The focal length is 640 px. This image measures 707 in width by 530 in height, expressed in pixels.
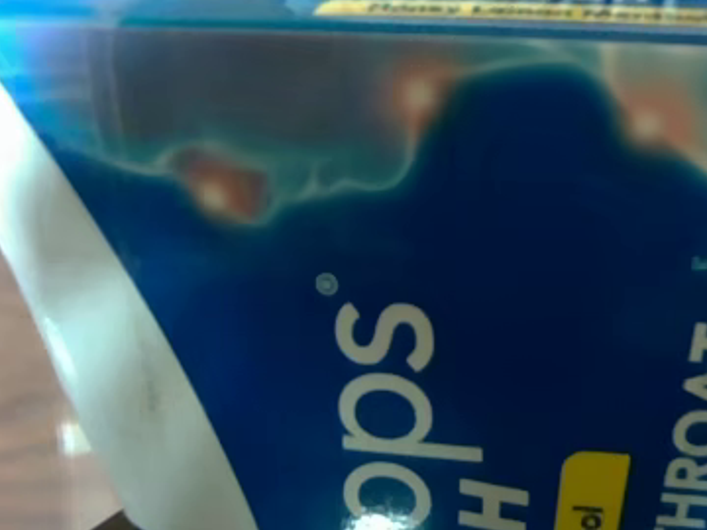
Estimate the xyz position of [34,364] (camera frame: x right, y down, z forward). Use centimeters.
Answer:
(-9.0, 2.8, 19.7)

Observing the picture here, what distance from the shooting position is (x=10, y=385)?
20.3cm

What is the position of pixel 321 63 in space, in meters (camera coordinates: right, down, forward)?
(-0.002, -0.014, 0.046)

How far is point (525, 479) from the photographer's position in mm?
51

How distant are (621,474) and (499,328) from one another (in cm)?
1.6

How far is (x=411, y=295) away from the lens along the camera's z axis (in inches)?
1.93

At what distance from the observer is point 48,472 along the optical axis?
8.26 inches

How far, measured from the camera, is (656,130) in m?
0.041

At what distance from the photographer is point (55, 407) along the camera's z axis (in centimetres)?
20.0

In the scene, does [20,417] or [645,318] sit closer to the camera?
[645,318]

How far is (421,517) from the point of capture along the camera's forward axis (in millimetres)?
55

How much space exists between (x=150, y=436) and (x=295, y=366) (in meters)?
0.018

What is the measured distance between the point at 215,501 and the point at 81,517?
0.573ft

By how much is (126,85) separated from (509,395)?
38mm

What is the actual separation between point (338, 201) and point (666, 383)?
0.029 m

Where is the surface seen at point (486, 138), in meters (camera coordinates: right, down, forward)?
(0.009, -0.009, 0.044)

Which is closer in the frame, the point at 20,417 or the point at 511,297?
the point at 511,297

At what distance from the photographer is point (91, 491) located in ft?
0.677

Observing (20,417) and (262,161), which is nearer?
(262,161)

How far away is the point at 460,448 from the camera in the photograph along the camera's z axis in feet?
0.171
